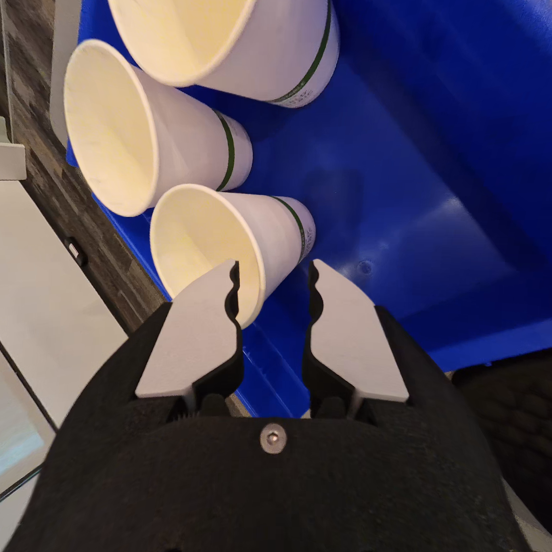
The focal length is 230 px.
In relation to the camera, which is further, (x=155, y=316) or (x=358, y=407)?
(x=155, y=316)

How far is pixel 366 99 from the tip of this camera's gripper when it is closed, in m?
0.13

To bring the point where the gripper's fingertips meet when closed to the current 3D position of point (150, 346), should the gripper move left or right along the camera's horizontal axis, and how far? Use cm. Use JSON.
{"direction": "left", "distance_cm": 3.9}

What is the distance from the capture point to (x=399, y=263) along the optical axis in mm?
182

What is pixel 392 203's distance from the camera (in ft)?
0.56

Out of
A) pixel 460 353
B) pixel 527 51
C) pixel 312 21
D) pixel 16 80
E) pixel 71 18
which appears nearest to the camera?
pixel 527 51

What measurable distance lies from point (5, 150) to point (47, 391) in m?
2.15

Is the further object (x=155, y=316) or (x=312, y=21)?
(x=312, y=21)

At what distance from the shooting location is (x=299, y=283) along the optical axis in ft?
0.77

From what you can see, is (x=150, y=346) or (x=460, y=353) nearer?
(x=150, y=346)

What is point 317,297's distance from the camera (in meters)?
0.10

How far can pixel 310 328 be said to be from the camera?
83 mm

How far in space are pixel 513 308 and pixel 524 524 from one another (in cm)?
21.9

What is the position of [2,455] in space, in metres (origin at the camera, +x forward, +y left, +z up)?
(1.533, 1.808, -1.186)

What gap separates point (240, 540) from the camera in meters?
0.04

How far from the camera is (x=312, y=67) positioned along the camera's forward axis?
0.14 metres

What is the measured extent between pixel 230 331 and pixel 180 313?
0.072ft

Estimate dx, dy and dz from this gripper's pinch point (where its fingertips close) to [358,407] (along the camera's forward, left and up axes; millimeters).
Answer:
(-81, -23, -44)

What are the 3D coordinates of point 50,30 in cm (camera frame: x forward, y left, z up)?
(142.0, 138.5, 150.3)

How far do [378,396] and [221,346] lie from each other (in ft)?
0.16

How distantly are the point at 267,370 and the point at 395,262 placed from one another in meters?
0.14

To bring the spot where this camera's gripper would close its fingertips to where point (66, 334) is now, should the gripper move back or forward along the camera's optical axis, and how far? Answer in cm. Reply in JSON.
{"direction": "forward", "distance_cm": 185.0}

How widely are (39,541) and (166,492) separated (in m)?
0.02

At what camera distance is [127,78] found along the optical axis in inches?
4.64

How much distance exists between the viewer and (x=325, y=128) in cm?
17.7

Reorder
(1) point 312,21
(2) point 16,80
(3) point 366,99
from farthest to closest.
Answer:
(2) point 16,80 > (3) point 366,99 > (1) point 312,21

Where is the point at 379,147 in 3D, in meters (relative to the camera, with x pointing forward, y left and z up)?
(0.164, -0.073, 0.091)
